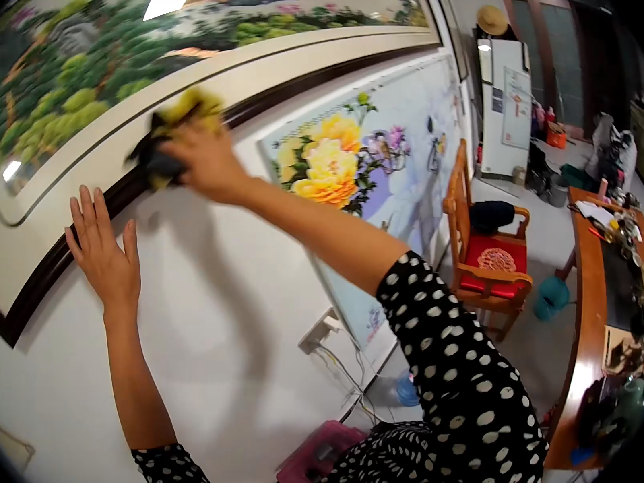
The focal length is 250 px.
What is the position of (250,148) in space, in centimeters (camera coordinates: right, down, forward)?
(-14.5, -18.9, 46.2)

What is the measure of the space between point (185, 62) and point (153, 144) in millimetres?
168

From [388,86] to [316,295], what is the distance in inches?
30.34

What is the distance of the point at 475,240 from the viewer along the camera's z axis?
4.426ft

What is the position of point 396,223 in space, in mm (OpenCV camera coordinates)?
(312, -72, 1001)

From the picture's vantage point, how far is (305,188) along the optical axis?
571mm

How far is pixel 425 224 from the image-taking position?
1327 millimetres

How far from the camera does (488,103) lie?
78.10 inches

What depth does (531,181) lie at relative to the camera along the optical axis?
1964 millimetres

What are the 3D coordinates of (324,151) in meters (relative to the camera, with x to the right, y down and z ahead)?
(0.007, -0.223, 0.589)

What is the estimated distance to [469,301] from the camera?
1.225 meters

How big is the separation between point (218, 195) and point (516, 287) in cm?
129.1

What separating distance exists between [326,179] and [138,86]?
1.572 ft

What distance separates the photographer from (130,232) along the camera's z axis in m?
0.249

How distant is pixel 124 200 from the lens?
10.37 inches

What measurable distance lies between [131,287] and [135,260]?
0.119 ft

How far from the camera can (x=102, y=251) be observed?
0.215 m
